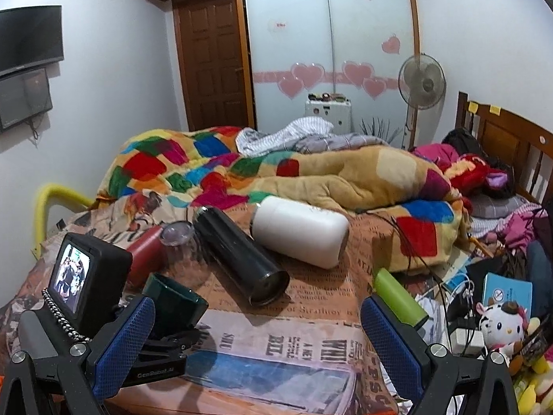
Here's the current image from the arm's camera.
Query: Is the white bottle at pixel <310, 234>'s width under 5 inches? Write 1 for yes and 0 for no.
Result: 1
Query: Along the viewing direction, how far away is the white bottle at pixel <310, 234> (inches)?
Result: about 12.8 inches
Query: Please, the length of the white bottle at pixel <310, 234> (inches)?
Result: about 5.6 inches
